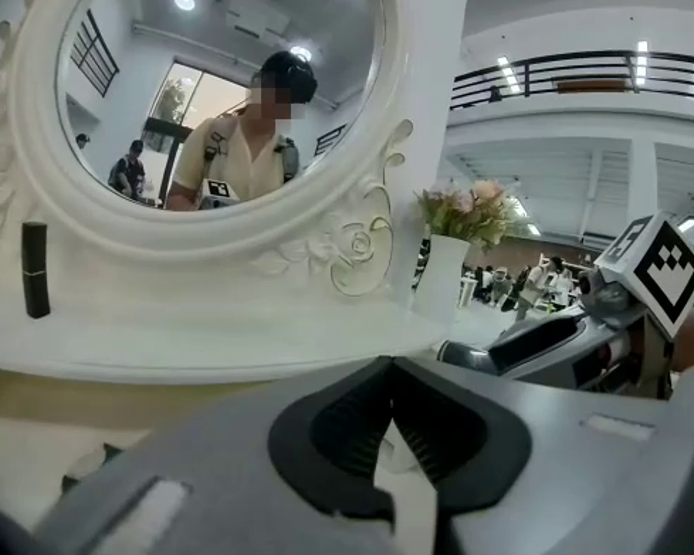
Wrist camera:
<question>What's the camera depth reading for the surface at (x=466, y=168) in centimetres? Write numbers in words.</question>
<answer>two hundred ninety centimetres</answer>
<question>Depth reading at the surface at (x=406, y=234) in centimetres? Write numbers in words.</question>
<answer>thirty-nine centimetres</answer>
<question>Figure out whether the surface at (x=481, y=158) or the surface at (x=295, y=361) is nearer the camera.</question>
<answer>the surface at (x=295, y=361)</answer>
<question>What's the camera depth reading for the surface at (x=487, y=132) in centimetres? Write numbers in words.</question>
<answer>one hundred seventy-eight centimetres</answer>
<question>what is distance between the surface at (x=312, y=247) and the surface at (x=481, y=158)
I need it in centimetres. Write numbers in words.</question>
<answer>three hundred twenty-eight centimetres</answer>
